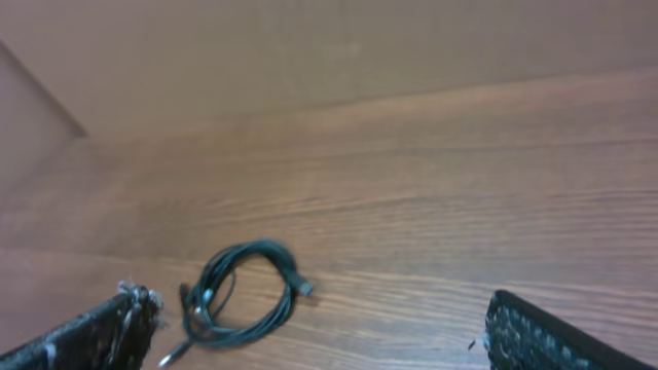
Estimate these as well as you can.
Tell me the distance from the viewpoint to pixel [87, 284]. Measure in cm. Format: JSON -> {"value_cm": 51.6}
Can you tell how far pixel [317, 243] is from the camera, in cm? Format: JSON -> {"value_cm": 44.3}
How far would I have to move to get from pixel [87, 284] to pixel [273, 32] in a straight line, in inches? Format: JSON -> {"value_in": 20.5}
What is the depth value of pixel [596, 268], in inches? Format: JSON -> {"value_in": 12.6}
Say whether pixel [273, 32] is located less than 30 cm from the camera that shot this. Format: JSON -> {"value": false}
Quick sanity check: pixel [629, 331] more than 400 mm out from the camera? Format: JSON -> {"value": false}
